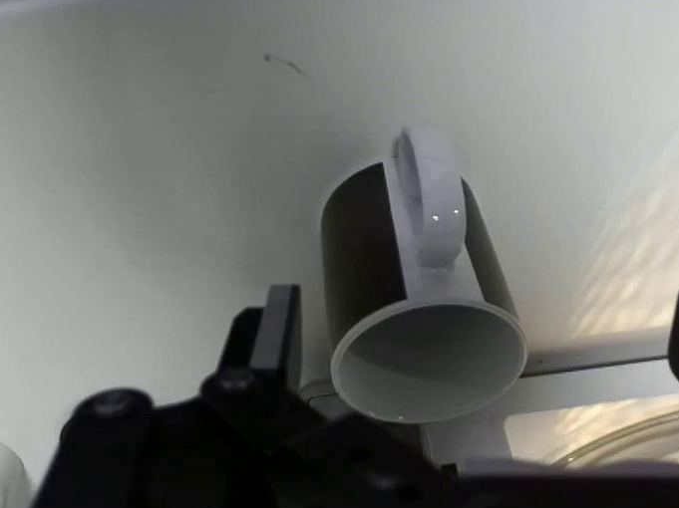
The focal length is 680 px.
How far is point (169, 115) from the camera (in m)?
0.320
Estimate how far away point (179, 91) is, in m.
0.313
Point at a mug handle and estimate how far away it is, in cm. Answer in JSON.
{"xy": [427, 170], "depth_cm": 27.5}
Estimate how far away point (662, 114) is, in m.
0.343
